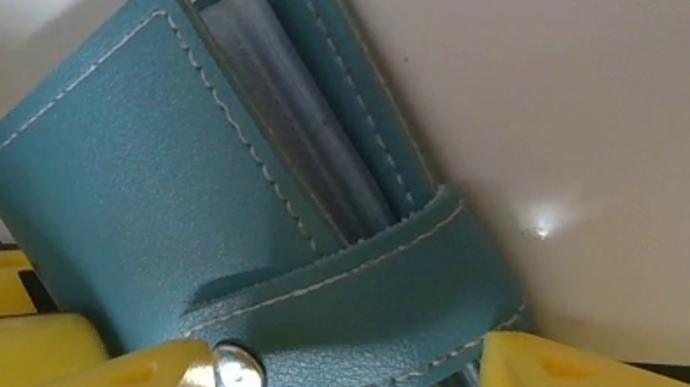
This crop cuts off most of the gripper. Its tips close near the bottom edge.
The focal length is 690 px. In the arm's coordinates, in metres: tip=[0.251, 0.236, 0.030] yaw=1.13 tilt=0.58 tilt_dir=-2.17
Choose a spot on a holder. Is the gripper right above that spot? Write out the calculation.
Holder: at (112, 153)
Going straight down, the gripper lands at: (345, 371)
Error right in the image ≈ -0.039 m
Error up in the image ≈ 0.024 m
Image right, in the arm's axes = (cos(yaw), sin(yaw)) = (cos(1.13), sin(1.13)) = (0.427, 0.904)
Image up, in the arm's axes = (-sin(yaw), cos(yaw)) = (-0.904, 0.427)
Move = error right · image right + error up · image up = -0.039 · (0.427, 0.904) + 0.024 · (-0.904, 0.427) = (-0.038, -0.025) m
Target = tip + move = (0.251, 0.236) + (-0.038, -0.025) = (0.213, 0.211) m
Length of the move = √((-0.038)² + (-0.025)²) = 0.045 m
Lined up (within 0.02 m)? 0.045 ≥ 0.02, so no
